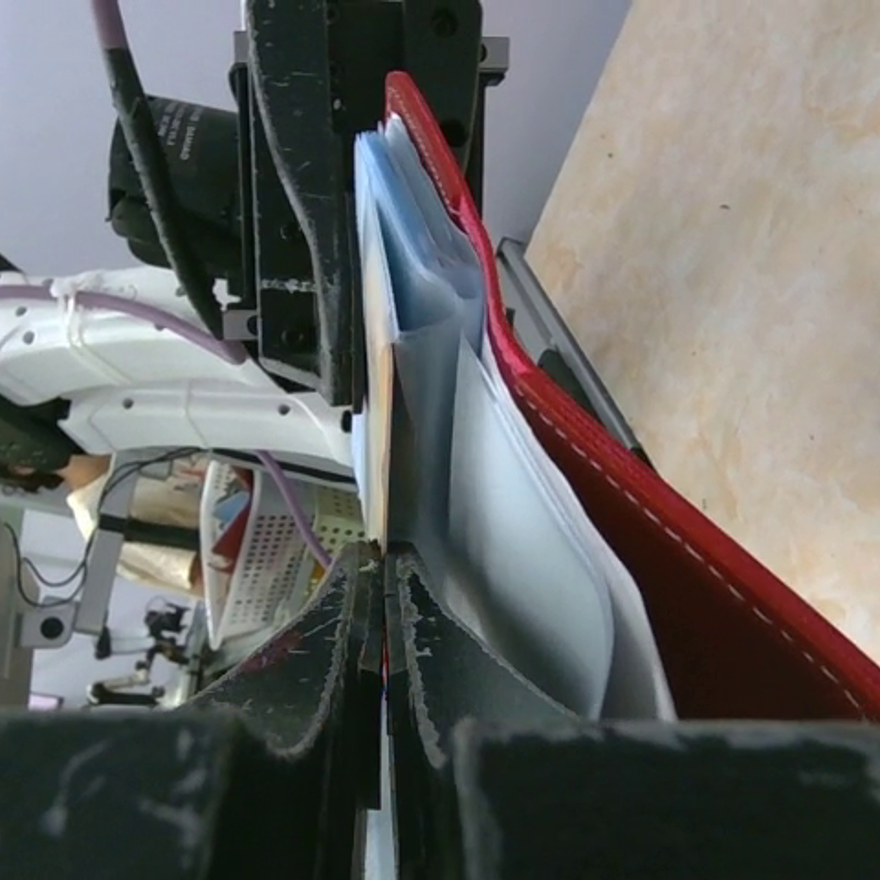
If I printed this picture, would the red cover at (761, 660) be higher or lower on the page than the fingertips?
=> lower
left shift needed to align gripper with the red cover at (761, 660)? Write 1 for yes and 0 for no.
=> 0
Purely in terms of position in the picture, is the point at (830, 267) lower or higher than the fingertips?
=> higher
